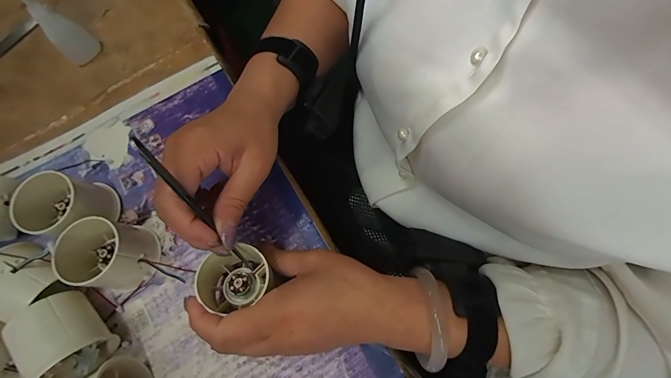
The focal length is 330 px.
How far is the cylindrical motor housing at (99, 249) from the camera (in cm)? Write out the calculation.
Endpoints: (53, 247), (160, 259)
True size ≈ 8.7 cm
Apparent size = √((160 − 53)² + (259 − 247)²) = 108 px
Depth = focal length × true size ÷ apparent size = 330 × 8.7 ÷ 108 = 26.6 cm
